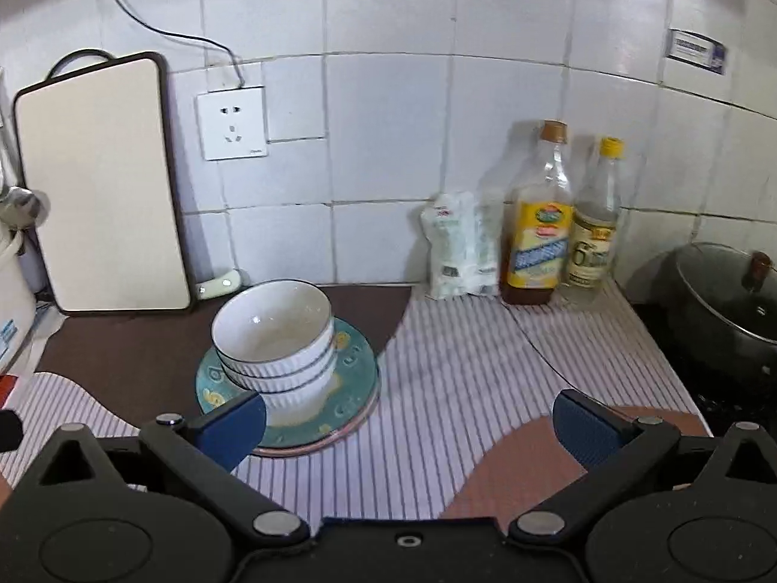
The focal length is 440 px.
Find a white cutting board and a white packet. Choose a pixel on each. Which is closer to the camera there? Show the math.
White cutting board: pixel (90, 129), depth ~ 43.8 cm
White packet: pixel (463, 223), depth ~ 58.9 cm
Comparison: 43.8 < 58.9
Answer: white cutting board
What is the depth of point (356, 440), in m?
0.436
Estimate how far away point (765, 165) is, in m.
0.572
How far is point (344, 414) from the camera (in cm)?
42.4
